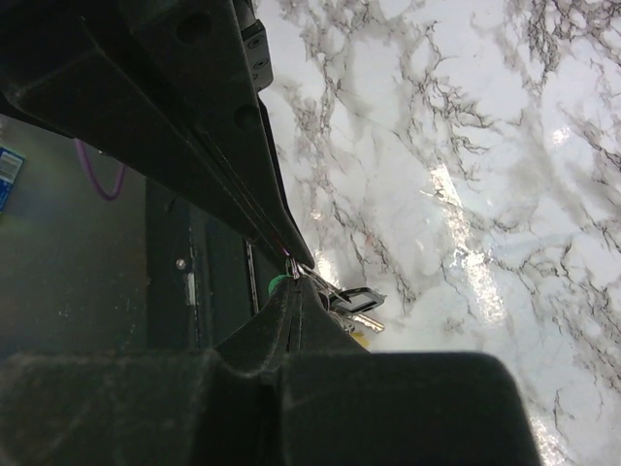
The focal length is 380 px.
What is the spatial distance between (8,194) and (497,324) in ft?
2.234

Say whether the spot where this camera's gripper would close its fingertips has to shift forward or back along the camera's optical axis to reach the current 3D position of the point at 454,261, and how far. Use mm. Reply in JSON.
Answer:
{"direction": "forward", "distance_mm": 176}

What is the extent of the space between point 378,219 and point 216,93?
278 mm

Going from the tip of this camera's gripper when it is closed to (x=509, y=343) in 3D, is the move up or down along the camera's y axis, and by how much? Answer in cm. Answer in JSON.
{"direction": "down", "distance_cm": 6.4}

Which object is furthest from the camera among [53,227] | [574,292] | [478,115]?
[53,227]

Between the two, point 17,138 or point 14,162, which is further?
point 17,138

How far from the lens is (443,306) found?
31.7 cm

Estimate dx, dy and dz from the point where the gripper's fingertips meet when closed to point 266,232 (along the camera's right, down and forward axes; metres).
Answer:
(-0.011, -0.021, -0.007)

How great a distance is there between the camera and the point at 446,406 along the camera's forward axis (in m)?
0.031

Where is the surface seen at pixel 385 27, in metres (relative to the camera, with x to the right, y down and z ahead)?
(0.084, -0.238, 0.435)

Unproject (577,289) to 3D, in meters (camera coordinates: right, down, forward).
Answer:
(0.202, 0.042, 0.288)

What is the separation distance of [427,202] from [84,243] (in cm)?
42.1

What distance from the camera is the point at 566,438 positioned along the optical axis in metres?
0.261

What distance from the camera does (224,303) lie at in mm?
389

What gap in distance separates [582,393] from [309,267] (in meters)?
0.239

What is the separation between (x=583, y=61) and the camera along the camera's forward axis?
34.3 cm

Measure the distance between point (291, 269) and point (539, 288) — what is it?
23.4 centimetres

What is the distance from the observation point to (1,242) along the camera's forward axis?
21.42 inches

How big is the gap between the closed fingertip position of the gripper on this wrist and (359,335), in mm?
199

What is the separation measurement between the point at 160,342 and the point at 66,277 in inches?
7.12

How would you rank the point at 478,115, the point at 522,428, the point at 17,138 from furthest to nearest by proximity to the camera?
1. the point at 17,138
2. the point at 478,115
3. the point at 522,428

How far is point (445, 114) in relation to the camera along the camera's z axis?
37.4 cm

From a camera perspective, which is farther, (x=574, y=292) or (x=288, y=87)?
(x=288, y=87)

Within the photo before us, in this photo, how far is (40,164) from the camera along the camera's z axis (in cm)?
57.4

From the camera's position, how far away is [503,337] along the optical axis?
29.4 cm

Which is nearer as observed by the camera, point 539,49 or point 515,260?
point 515,260

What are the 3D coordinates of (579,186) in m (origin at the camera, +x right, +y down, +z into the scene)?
(0.220, -0.040, 0.311)
